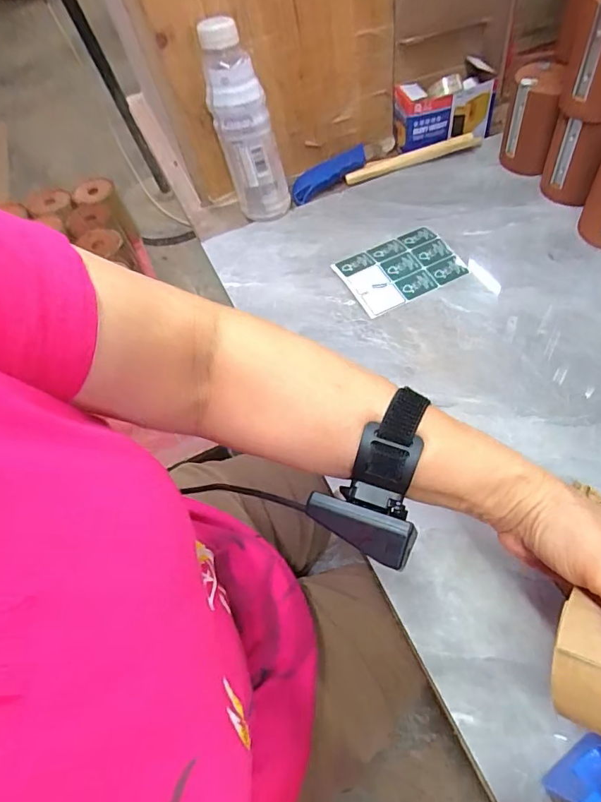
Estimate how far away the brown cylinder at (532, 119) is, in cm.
62.6
